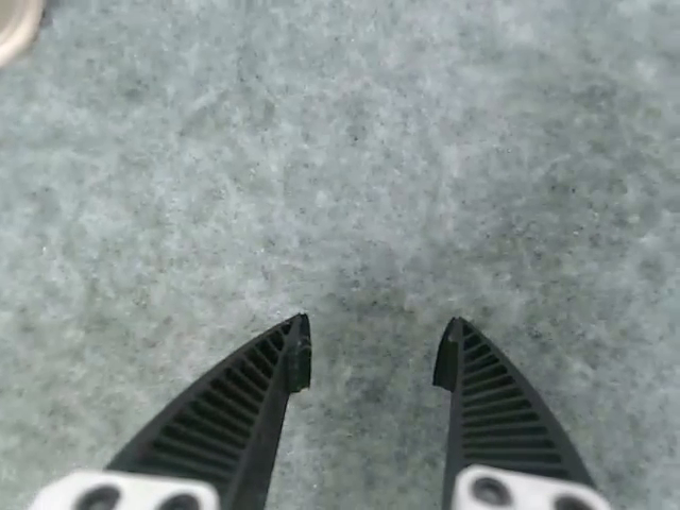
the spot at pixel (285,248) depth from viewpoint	142 mm
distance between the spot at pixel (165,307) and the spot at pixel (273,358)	46 mm
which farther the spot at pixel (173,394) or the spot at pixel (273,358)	the spot at pixel (173,394)
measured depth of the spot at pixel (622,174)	142 mm
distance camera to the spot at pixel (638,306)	137 mm
